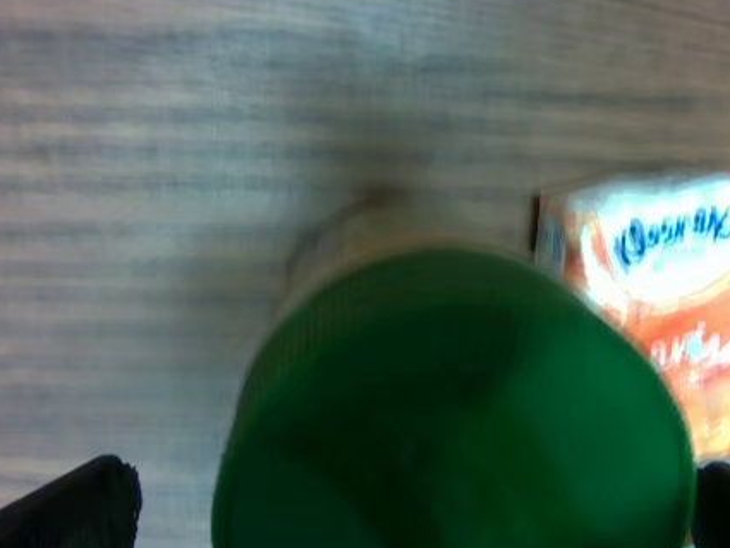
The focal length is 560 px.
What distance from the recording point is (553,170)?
144 millimetres

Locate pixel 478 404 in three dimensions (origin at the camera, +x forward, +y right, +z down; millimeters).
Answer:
(70, 15, 17)

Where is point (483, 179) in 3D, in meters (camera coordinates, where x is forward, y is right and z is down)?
(0.145, 0.031, -0.025)

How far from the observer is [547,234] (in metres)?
0.140

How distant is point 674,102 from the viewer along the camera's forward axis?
14.1 centimetres

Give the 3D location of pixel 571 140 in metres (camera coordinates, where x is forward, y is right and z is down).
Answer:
(0.142, 0.055, -0.035)

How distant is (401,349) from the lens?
6.8 cm

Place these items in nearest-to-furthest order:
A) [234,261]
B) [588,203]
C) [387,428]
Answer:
[387,428]
[588,203]
[234,261]

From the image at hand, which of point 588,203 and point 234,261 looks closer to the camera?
point 588,203

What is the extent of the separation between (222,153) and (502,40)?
0.245 feet

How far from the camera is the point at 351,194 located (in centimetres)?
14.5

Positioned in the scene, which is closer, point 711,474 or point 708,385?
point 711,474

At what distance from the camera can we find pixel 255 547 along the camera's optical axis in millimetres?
74

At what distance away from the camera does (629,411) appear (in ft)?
0.232

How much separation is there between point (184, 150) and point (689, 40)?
0.431ft

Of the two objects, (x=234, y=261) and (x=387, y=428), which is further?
(x=234, y=261)

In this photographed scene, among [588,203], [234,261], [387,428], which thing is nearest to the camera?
[387,428]

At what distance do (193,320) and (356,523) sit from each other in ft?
0.304

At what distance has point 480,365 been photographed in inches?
2.70

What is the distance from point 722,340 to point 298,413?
11.4cm

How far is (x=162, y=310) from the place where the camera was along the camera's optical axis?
0.496ft

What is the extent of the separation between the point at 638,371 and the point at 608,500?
1.9 cm
